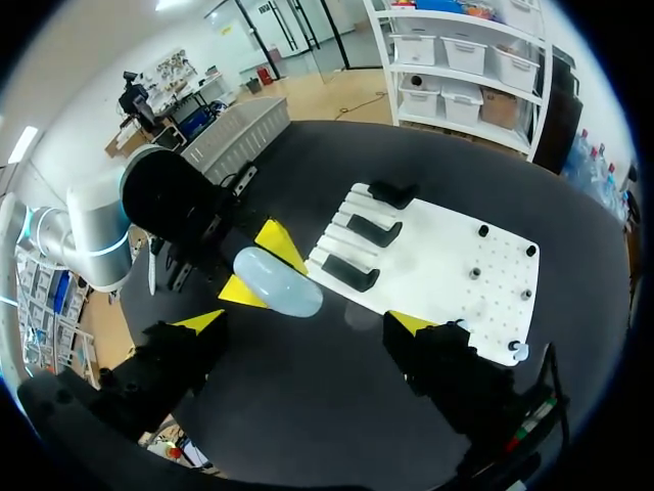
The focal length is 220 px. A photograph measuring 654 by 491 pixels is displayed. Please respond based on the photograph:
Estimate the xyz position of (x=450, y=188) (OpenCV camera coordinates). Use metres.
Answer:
(0.198, -0.072, 0.263)

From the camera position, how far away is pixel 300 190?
357mm

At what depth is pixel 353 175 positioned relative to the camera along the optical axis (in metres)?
0.336

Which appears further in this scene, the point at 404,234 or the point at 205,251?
the point at 404,234

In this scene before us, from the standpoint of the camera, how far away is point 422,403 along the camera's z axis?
0.150 m

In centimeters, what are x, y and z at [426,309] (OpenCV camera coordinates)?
(11.8, 7.5, 19.7)

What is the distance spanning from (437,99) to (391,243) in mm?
1554

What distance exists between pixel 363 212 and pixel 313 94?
2.820 metres

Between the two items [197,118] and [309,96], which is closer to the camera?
[309,96]

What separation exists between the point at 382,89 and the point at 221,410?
2.806 meters

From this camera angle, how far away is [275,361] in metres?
0.226

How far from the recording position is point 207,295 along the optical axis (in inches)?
12.14

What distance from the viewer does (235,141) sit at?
0.408 meters

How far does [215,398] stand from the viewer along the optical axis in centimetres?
21.5

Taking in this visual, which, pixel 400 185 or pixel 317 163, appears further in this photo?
pixel 317 163

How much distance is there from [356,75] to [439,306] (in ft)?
11.025

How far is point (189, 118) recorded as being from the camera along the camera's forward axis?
110.30 inches
